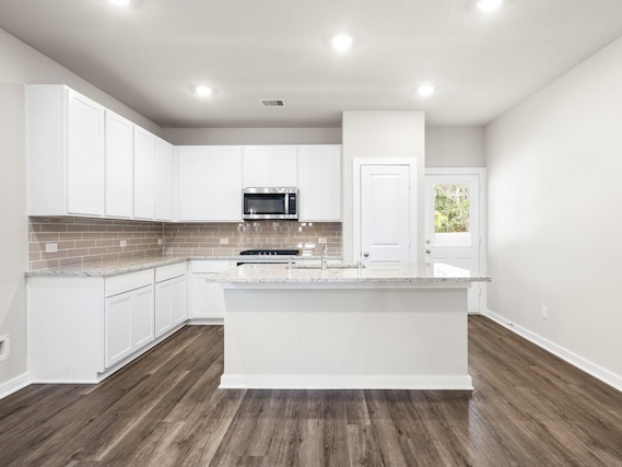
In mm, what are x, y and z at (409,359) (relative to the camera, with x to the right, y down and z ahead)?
(789, 1004, 2765)

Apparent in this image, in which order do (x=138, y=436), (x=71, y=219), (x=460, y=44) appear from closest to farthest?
(x=138, y=436), (x=460, y=44), (x=71, y=219)

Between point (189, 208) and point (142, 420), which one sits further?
point (189, 208)

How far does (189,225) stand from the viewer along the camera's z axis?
5.33 m

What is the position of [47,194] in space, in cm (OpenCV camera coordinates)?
(-214, -32, 295)

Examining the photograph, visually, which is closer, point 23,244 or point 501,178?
point 23,244

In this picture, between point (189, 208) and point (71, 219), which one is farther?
point (189, 208)

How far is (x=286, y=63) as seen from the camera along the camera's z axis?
3.25m

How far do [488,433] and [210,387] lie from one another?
2040mm

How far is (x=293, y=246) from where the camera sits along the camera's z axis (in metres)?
5.20

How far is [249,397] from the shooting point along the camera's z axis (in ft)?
8.77

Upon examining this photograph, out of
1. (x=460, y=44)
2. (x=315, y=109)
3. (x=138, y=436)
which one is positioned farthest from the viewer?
(x=315, y=109)

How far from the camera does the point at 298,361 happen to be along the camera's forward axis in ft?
9.26

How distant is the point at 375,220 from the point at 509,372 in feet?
7.19

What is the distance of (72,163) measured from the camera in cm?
300

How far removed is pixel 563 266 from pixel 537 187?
95cm

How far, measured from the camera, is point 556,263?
3485mm

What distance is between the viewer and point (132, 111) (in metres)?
4.62

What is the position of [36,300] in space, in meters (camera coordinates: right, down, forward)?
(-2.24, 0.55, 2.96)

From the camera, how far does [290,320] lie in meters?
2.83

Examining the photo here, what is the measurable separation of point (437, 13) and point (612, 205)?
83.0 inches

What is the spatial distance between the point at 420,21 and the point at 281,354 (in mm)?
2750

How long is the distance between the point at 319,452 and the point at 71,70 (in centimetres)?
396
